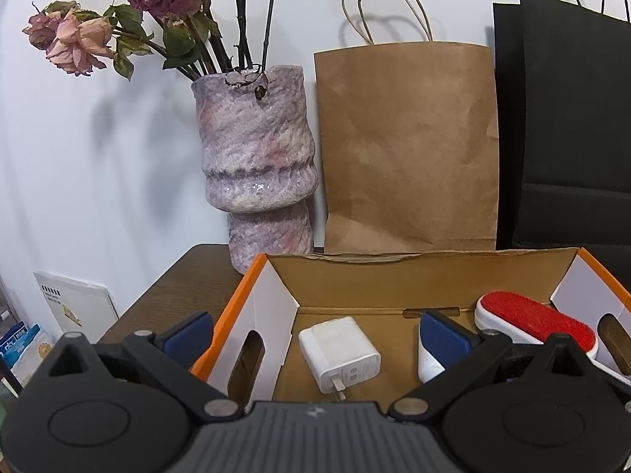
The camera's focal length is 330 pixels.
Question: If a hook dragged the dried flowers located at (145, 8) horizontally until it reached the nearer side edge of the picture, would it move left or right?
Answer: left

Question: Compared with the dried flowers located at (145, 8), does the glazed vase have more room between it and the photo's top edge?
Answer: yes

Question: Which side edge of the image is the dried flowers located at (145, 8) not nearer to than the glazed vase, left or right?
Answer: right

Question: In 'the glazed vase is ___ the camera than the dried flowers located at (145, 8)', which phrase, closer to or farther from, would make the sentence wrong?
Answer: closer to

